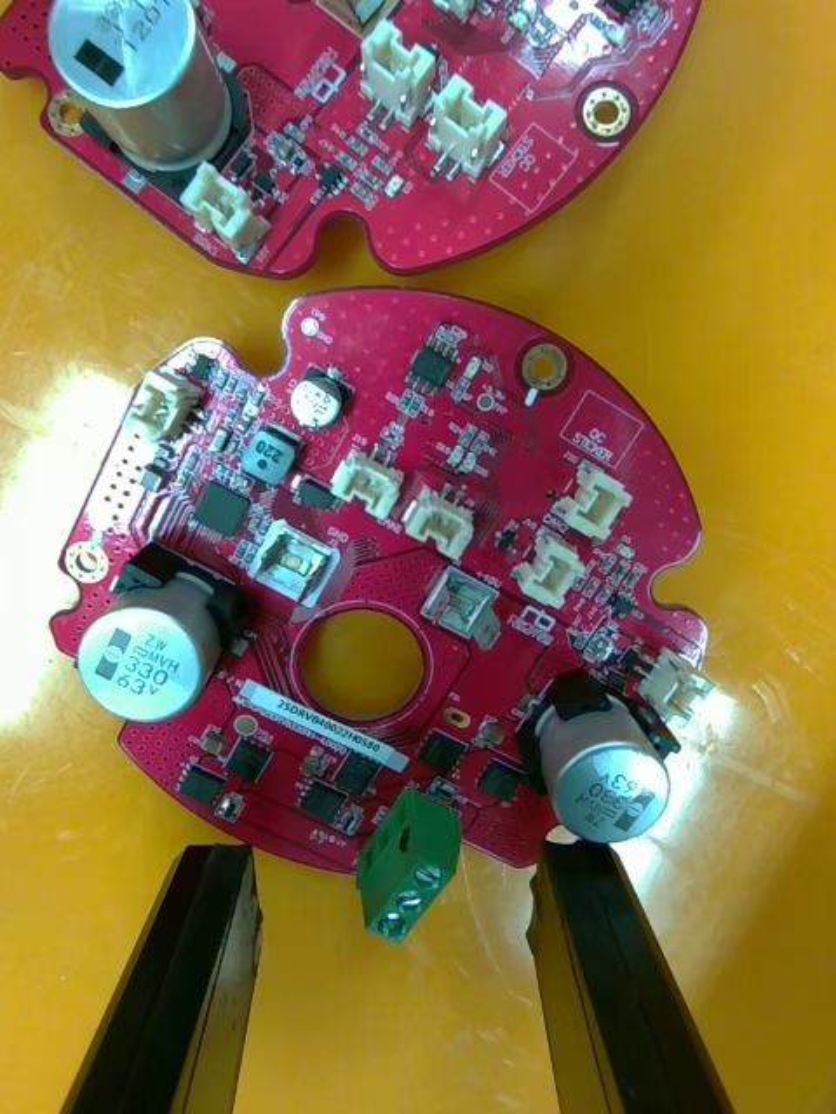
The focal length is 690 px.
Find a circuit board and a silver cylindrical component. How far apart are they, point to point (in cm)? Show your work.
Circuit board: pixel (451, 408), depth: about 9.1 cm
Silver cylindrical component: pixel (155, 82), depth: about 7.2 cm
Offset in the image plane: about 4.5 cm
Depth offset = 9.1 - 7.2 = 1.9 cm
Straight-line distance = sqrt(offset in the image plane^2 + depth offset^2) = sqrt(4.5^2 + 1.9^2) = 4.9 cm
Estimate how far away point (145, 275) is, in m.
0.098
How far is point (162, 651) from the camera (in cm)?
8.3
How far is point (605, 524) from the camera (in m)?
0.088
